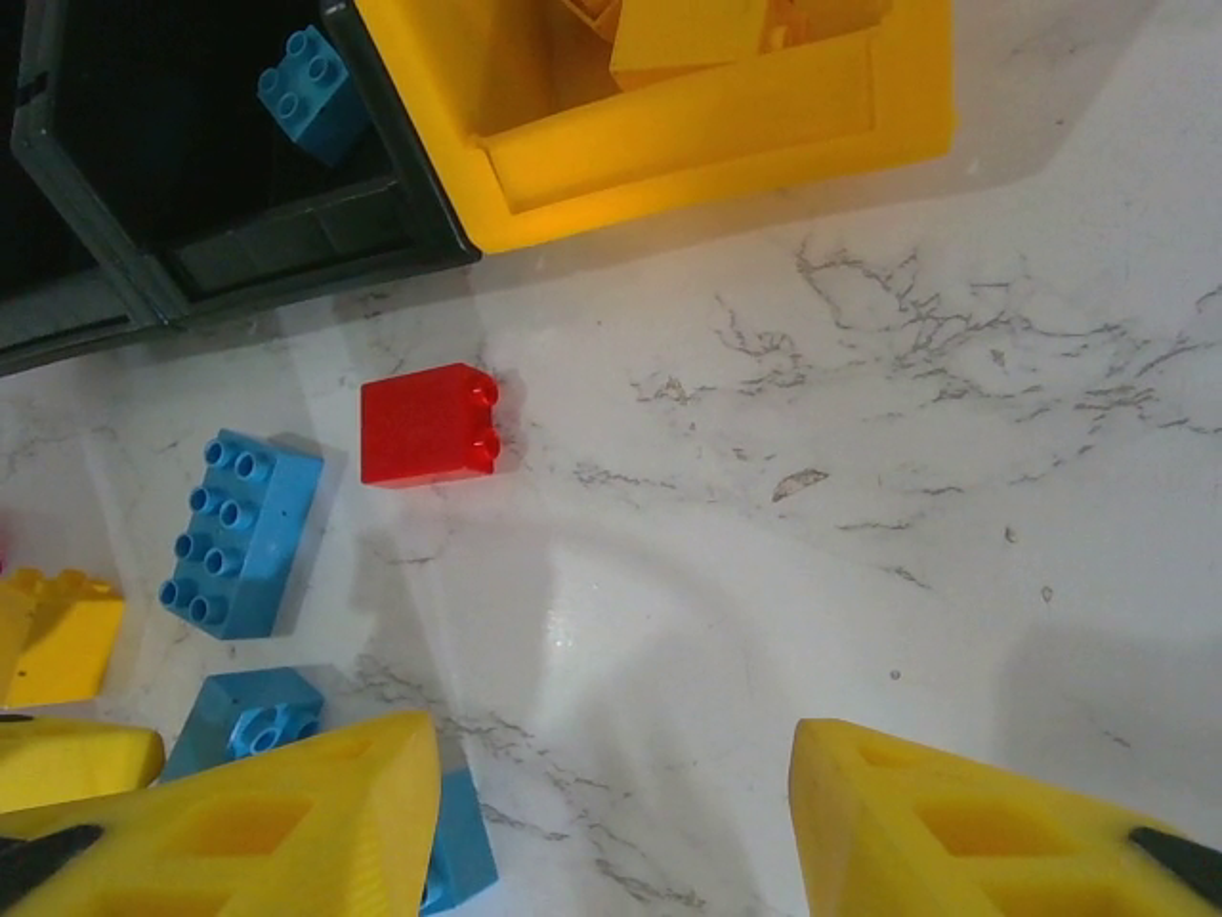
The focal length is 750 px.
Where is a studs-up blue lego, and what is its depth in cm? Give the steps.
Pixel: (235, 549)
Opposite edges: (209, 633), (267, 443)
Apparent span = √((267 - 209)² + (633 - 443)²) = 199 px
Physical span ≈ 6.3 cm
Distance from the camera = focal length · physical span / apparent span = 750 · 6.3 / 199 = 23.7 cm
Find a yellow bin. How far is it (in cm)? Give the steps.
Pixel: (545, 153)
Opposite edges: (417, 126), (953, 126)
Apparent span = 953 - 417 = 536 px
Physical span ≈ 12.3 cm
Distance from the camera = focal length · physical span / apparent span = 750 · 12.3 / 536 = 17.2 cm
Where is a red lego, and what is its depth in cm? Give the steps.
Pixel: (426, 421)
Opposite edges: (361, 427), (491, 422)
Apparent span = √((491 - 361)² + (427 - 422)²) = 130 px
Physical span ≈ 4.1 cm
Distance from the camera = focal length · physical span / apparent span = 750 · 4.1 / 130 = 23.7 cm
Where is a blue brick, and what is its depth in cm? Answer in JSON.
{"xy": [249, 715], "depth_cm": 21.7}
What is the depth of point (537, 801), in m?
0.205
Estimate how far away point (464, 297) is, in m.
0.242
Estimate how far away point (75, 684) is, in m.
0.276
